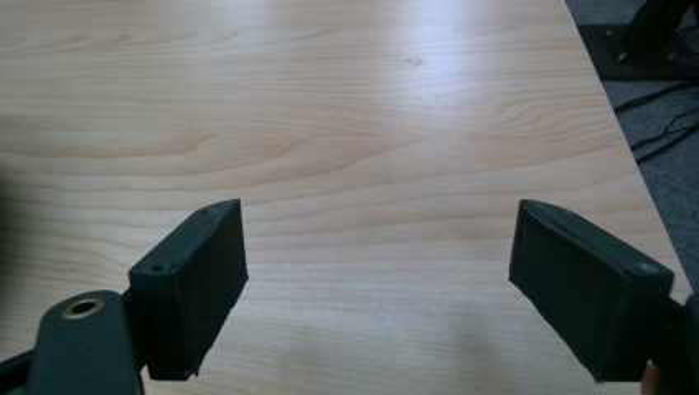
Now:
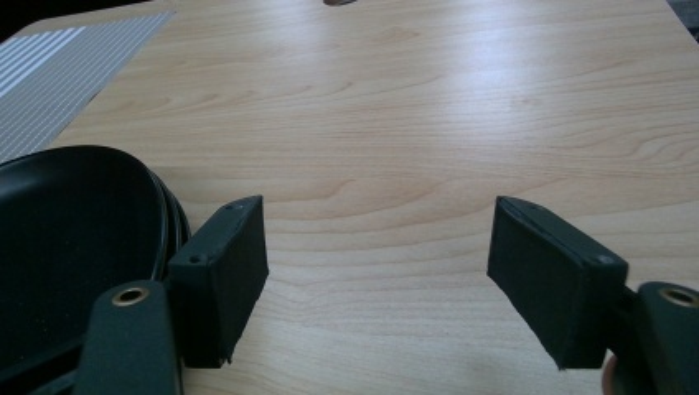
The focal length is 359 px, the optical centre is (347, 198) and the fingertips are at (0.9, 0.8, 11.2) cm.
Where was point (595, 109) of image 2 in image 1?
[470, 72]
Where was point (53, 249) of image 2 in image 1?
out of view
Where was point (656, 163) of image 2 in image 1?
[515, 126]
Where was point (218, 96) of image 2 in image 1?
[86, 38]
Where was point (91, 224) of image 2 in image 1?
out of view
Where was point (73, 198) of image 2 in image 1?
out of view
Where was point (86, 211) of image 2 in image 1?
out of view
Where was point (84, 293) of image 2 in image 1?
out of view
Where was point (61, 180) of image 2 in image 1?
out of view
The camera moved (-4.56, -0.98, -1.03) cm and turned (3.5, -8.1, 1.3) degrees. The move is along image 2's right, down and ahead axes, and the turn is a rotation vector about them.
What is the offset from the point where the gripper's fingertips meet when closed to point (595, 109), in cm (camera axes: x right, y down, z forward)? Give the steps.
In image 1: (470, 72)
Lens distortion: small
Without the rotation = (470, 72) rotated by (-3.5, 8.1, -1.3) degrees = (524, 86)
Parallax in x = 524 - 595 = -71 px
Pixels from centre = 524 - 347 = 177 px
Depth = (focal length * move right - pixels from centre * move ahead) / parallax = (359 * (-4.56) - 177 * (-1.03)) / (-71) = (-1637.04 - (-182.31)) / (-71) = -1454.73 / (-71) = 20.5 cm
Right of the camera: about 14.3 cm
Down from the camera: about -5.2 cm
From the fingertips = (right, down, depth) - fingertips = (14.3, -5.2, 20.5) - (0.9, 0.8, 11.2) = (13.4, -6.0, 9.3) cm
Between the fingers? no
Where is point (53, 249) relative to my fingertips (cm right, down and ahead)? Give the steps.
In image 1: out of view, so can't triangulate
Estimated depth: about 19.2 cm
Right of the camera: about -15.9 cm
Down from the camera: about 2.8 cm
From the fingertips = (right, down, depth) - fingertips = (-15.9, 2.8, 19.2) - (0.9, 0.8, 11.2) = (-16.8, 2.0, 8.0) cm
Between the fingers? no
